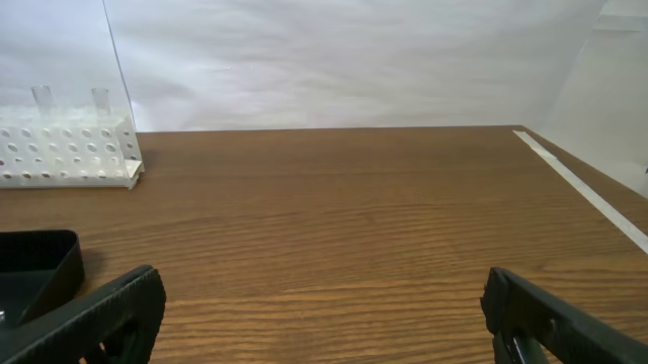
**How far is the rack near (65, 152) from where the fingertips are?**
44.7 cm.

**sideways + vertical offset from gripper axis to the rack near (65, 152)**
Left: 32.3 cm, then down: 8.3 cm.

